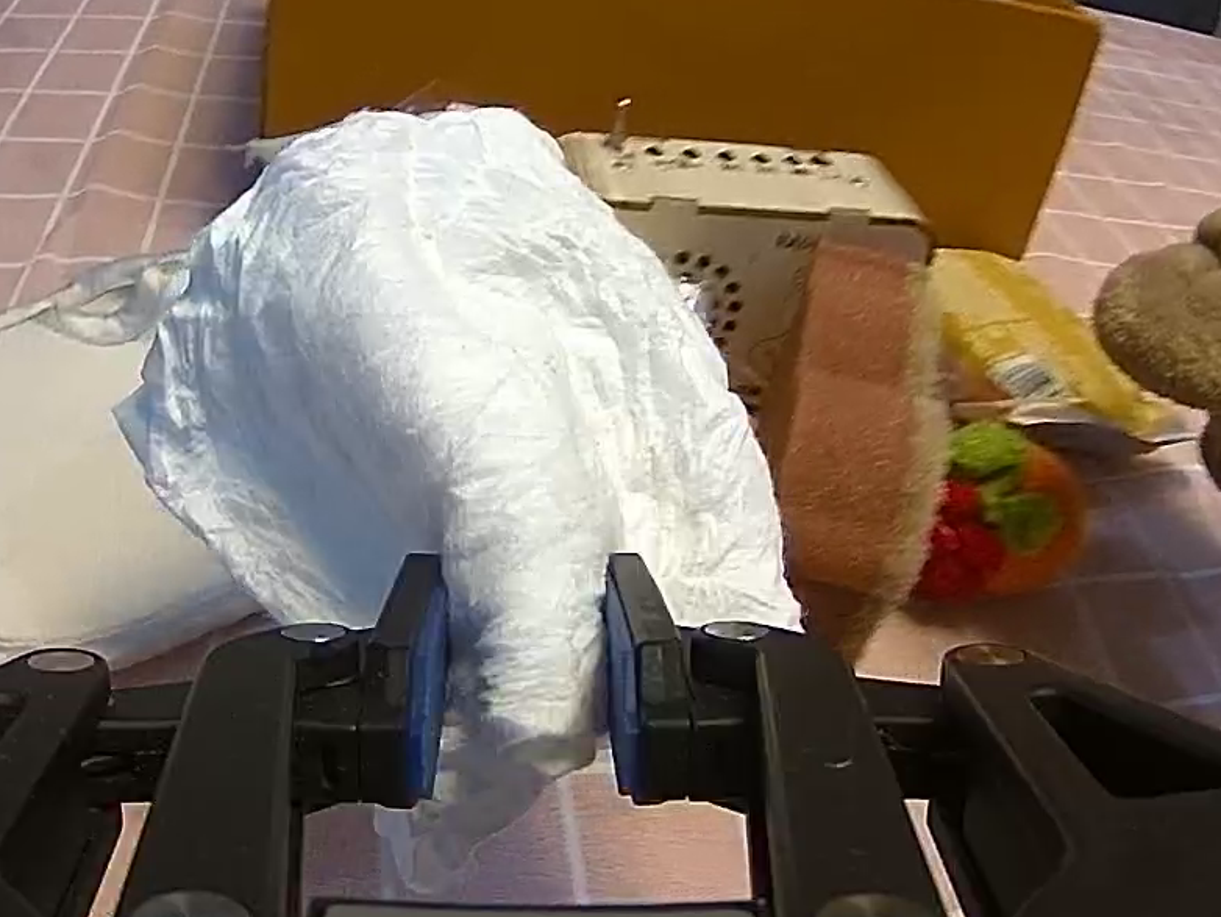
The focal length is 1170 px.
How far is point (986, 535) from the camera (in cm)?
27.9
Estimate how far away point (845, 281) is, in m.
0.28
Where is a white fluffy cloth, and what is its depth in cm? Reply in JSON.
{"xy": [422, 344], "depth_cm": 15.8}
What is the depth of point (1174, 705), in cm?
27.1
